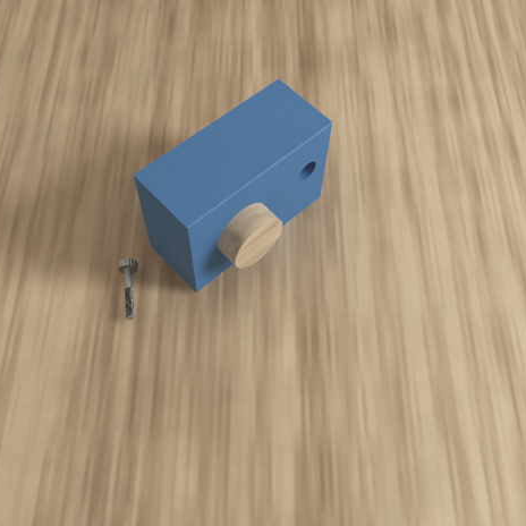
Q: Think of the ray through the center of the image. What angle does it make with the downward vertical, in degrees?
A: Approx. 29 degrees.
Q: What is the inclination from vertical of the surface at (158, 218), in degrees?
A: Approx. 0 degrees.
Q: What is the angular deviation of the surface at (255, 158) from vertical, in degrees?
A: Approx. 90 degrees.
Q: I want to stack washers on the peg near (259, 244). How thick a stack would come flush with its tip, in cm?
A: Approx. 1.2 centimeters.
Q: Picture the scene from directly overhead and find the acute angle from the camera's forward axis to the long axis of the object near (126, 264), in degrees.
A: Approx. 10 degrees.
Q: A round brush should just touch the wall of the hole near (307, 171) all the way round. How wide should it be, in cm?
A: Approx. 1.2 centimeters.
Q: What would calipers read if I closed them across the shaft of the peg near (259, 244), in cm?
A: Approx. 3.0 centimeters.
